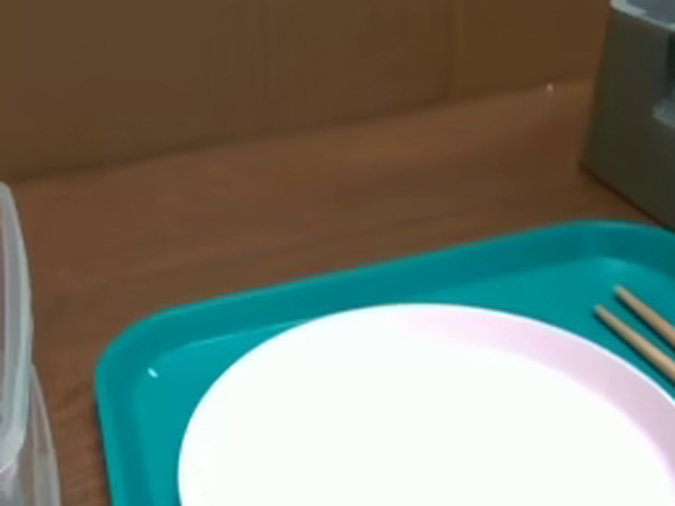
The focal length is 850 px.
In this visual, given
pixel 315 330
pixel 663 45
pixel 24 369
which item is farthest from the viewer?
pixel 663 45

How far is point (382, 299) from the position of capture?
16.95 inches

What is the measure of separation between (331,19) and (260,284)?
0.782 ft

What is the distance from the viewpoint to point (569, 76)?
0.699 m

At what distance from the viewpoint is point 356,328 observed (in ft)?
1.241

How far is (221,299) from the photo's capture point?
0.406 m

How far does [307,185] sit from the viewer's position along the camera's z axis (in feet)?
1.813

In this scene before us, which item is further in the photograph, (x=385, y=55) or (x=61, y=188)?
(x=385, y=55)

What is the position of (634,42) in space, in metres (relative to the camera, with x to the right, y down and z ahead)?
(0.160, -0.116, 0.497)

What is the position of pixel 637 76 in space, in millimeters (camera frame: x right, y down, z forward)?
(163, -98, 501)

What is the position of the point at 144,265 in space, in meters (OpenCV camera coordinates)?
(-0.111, 0.007, 0.472)

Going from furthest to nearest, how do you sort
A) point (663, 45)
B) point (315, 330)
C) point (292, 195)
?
point (292, 195), point (663, 45), point (315, 330)

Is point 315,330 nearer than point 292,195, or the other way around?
point 315,330

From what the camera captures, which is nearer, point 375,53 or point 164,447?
point 164,447

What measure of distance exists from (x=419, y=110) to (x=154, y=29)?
0.210 meters

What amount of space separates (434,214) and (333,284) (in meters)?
0.117

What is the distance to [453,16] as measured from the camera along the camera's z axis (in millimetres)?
637

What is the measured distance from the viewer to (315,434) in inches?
13.51

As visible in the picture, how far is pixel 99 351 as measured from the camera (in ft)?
1.319

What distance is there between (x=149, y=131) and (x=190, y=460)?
13.41 inches

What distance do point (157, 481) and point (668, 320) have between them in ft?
0.809

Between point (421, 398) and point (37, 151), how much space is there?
35.1 centimetres

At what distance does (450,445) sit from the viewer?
0.341m
